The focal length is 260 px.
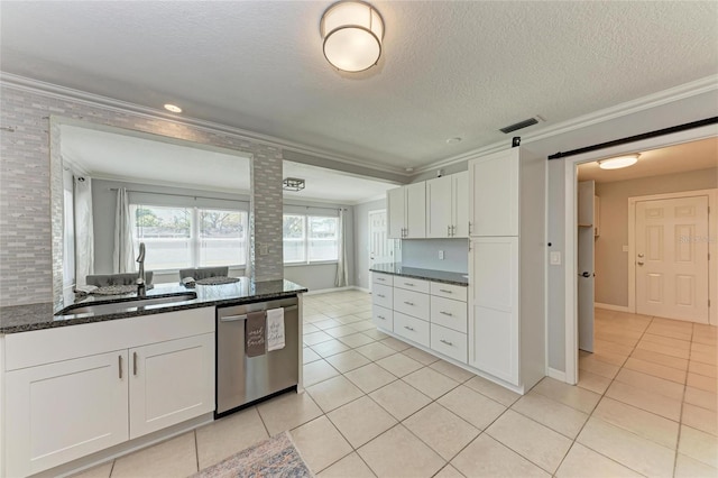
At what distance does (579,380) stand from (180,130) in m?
4.62

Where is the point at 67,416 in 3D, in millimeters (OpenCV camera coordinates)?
(-1750, 1069, 1543)

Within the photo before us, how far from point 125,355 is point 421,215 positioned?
3276mm

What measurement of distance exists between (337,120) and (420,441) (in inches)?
110

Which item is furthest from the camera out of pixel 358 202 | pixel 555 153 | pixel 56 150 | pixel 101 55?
pixel 358 202

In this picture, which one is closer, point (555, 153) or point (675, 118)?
point (675, 118)

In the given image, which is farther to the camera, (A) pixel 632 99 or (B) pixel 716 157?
(B) pixel 716 157

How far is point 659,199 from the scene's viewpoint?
14.6 feet

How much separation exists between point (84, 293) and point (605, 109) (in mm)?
4810

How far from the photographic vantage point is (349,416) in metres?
2.07

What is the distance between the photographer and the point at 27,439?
1454mm

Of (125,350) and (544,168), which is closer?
(125,350)

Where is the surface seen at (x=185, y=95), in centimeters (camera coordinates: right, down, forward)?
(-143, -118, 211)

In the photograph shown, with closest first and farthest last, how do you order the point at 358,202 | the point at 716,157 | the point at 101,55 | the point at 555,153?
the point at 101,55, the point at 555,153, the point at 716,157, the point at 358,202

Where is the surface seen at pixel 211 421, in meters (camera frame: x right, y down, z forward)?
(-1.16, 1.43, 2.02)

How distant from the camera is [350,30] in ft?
4.15

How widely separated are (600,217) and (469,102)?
4862mm

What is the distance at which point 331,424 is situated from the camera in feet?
6.50

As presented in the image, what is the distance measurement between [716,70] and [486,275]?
212cm

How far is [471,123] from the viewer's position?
104 inches

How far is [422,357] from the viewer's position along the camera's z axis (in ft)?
10.2

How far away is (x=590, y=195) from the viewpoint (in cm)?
322

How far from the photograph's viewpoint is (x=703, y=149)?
128 inches
